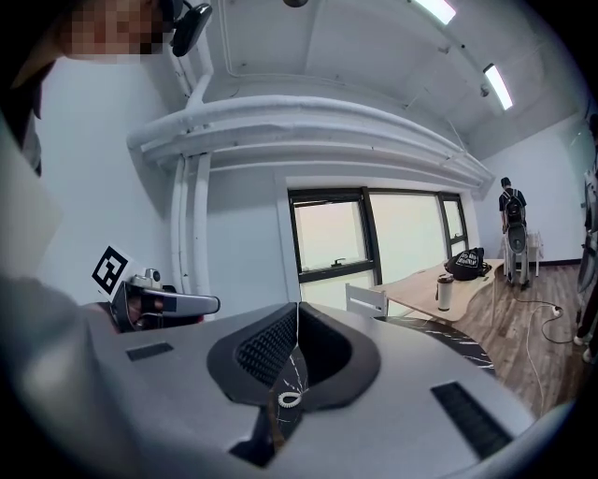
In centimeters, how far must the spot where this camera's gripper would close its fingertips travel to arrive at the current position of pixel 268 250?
100.1

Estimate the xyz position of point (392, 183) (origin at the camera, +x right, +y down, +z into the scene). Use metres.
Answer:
(1.177, -0.654, 1.525)

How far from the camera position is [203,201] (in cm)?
86.6

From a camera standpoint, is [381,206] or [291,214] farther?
[381,206]

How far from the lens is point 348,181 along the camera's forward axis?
140.7cm

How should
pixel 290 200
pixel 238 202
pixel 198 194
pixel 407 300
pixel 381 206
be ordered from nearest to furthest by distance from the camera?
pixel 407 300 < pixel 198 194 < pixel 238 202 < pixel 290 200 < pixel 381 206

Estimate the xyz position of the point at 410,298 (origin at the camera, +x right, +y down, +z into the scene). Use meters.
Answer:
(0.756, 0.427, 0.765)

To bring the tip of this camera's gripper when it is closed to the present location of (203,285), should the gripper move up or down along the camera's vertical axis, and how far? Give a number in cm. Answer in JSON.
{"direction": "down", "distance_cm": 27.3}

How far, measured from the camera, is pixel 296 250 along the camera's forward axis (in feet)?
4.652

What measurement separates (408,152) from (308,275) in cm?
168.8

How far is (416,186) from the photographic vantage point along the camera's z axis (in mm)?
1630

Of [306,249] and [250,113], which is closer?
[250,113]

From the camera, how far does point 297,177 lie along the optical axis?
120.0cm

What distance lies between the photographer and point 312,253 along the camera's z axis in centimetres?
149.8

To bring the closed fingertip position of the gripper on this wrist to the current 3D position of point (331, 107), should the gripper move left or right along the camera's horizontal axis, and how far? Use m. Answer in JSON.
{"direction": "right", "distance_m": 0.212}

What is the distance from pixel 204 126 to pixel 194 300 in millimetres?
1269

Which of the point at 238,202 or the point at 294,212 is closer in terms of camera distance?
the point at 238,202

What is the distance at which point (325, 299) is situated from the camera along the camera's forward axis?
4.638 feet

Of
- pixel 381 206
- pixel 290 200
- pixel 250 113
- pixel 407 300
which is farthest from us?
pixel 381 206

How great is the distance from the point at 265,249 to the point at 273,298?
1.286ft

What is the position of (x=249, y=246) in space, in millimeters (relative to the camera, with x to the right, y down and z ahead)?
(-390, 82, 1061)

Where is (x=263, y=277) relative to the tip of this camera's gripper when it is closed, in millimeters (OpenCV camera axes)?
(-264, 267, 940)

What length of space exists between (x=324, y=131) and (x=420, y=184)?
1.622m

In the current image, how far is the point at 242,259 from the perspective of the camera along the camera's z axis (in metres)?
1.040

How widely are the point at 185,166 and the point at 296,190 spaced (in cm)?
106.6

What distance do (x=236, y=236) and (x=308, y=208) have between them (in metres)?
0.823

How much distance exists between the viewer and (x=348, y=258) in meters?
1.550
